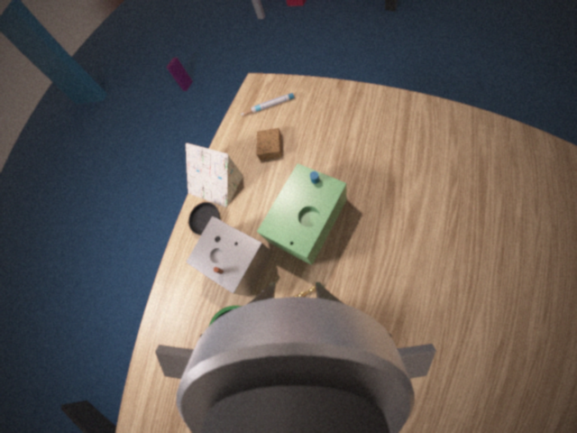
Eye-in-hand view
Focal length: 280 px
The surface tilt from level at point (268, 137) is 0°.
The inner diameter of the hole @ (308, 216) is 3.5 cm.
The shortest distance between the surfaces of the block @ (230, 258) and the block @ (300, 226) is 1.2 cm.
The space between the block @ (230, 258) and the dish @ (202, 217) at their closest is 2.0 cm.
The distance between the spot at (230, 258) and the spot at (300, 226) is 12.0 cm.
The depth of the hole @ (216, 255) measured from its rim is 0.6 cm.
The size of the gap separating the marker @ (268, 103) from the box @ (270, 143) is 7.3 cm.
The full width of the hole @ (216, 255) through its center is 2.5 cm.
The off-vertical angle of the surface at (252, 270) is 0°.
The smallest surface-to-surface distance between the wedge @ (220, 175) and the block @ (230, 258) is 4.4 cm.
